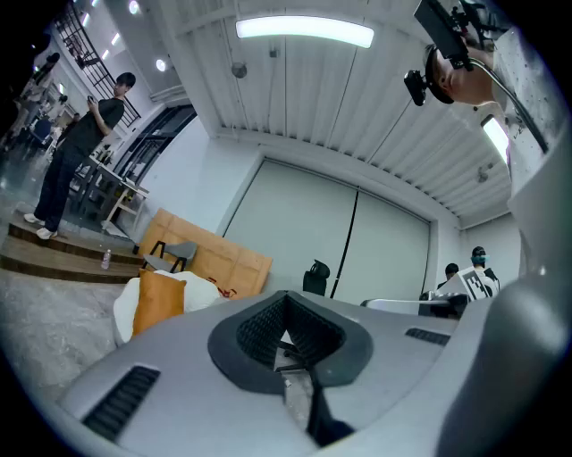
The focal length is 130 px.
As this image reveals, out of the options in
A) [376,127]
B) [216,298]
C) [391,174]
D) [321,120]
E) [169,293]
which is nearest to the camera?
[169,293]

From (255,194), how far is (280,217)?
0.568 metres

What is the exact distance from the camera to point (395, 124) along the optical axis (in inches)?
45.03

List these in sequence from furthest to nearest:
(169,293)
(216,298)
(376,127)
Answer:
1. (376,127)
2. (216,298)
3. (169,293)

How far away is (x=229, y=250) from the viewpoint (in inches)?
61.59

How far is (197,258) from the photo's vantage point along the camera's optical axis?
1517 mm

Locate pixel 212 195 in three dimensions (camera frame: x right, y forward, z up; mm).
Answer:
(-1093, 1858, 464)

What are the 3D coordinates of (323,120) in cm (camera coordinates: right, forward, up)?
(53.9, 155.5, 147.6)

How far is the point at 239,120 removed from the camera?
196.8cm

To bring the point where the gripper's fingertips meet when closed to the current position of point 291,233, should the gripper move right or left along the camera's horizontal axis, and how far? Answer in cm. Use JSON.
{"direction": "right", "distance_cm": 8.5}

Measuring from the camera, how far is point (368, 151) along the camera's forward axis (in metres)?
1.715

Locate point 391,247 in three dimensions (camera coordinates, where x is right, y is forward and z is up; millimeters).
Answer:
(1679, 1788, -346)

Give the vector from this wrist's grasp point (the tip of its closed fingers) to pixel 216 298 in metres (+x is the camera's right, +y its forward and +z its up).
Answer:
(-0.586, 0.880, -0.564)

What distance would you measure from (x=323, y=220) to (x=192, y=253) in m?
1.774

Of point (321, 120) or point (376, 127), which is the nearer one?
point (376, 127)

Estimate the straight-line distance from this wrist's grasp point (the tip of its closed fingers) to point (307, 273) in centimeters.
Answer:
119.8

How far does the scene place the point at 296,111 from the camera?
1.557 m

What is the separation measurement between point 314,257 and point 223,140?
2.658m

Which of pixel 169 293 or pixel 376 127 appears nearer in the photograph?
pixel 169 293

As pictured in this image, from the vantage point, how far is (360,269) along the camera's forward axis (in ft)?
5.600

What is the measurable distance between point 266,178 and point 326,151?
1.092 metres

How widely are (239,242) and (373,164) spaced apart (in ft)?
8.009

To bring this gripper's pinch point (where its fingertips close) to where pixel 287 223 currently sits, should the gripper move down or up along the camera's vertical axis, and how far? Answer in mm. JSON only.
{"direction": "up", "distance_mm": 86}

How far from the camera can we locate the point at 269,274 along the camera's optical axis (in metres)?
1.711

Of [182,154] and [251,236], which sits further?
[182,154]

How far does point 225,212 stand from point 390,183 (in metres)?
2.628

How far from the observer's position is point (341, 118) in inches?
56.19
